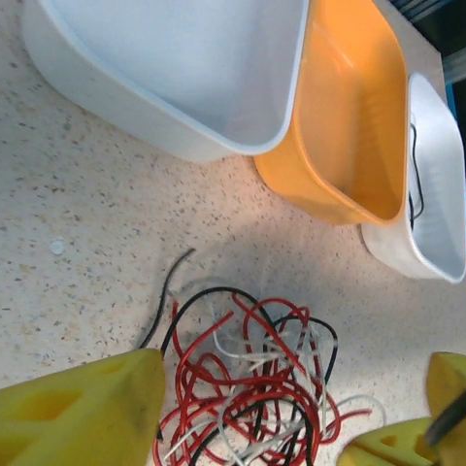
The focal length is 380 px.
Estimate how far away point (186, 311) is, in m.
0.255
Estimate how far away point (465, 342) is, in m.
0.595
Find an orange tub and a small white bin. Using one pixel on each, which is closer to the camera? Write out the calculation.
Orange tub: pixel (338, 165), depth ≈ 41.0 cm
Small white bin: pixel (195, 77), depth ≈ 29.0 cm
Compare the depths: 29.0 < 41.0
Answer: small white bin
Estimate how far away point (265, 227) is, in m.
0.321
